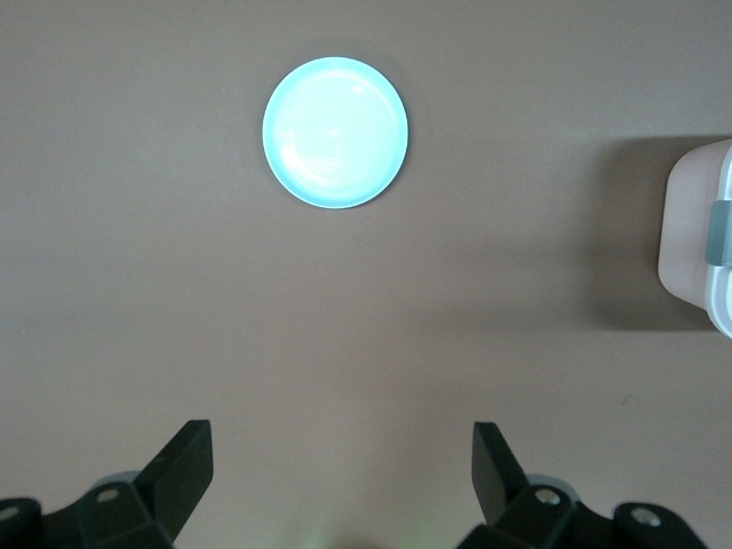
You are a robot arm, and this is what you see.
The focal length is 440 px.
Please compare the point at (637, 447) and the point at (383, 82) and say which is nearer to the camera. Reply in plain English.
In the depth comparison of the point at (637, 447) and the point at (383, 82), the closer one is the point at (383, 82).
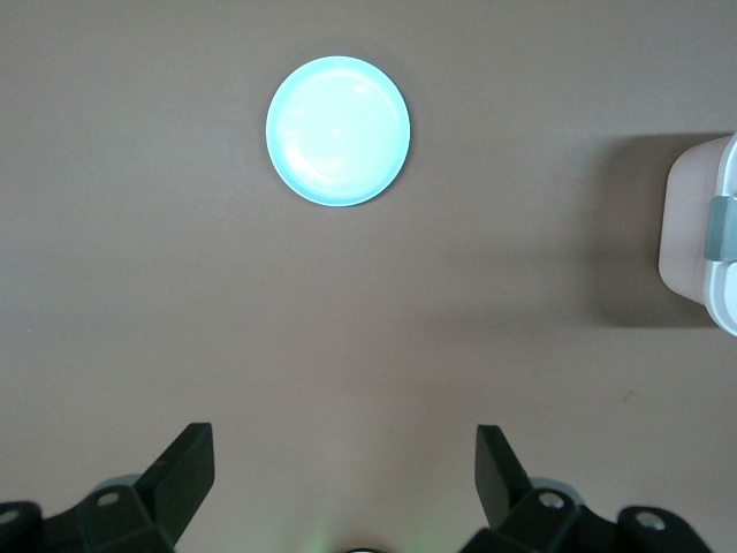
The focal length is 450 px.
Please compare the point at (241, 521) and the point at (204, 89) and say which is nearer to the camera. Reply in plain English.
In the depth comparison of the point at (241, 521) and the point at (204, 89), the closer one is the point at (204, 89).
